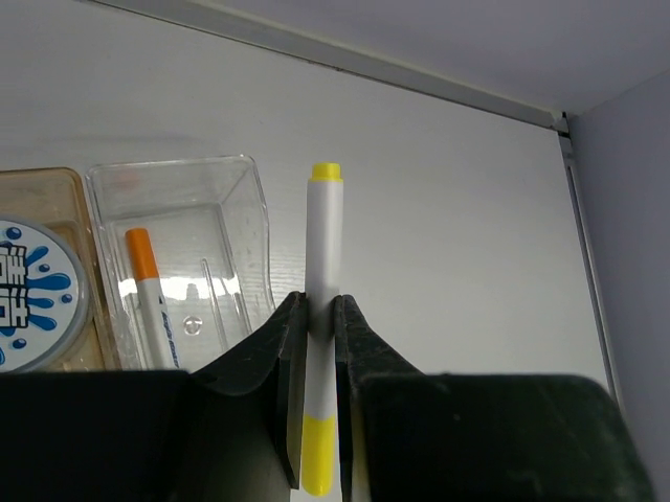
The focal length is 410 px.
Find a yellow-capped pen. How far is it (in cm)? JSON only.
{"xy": [327, 251], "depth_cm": 13.8}
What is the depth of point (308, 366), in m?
0.139
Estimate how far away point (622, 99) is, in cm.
49.3
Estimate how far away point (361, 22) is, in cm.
34.7
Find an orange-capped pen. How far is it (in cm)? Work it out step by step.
Position in the image: (148, 294)
Opposite edges: (139, 301), (163, 296)
Apparent size = sqrt((163 - 139)^2 + (301 - 296)^2) = 25 px
Real size: about 1.3 cm
Depth = focal length * real size / apparent size = 410 * 1.3 / 25 = 21.3 cm
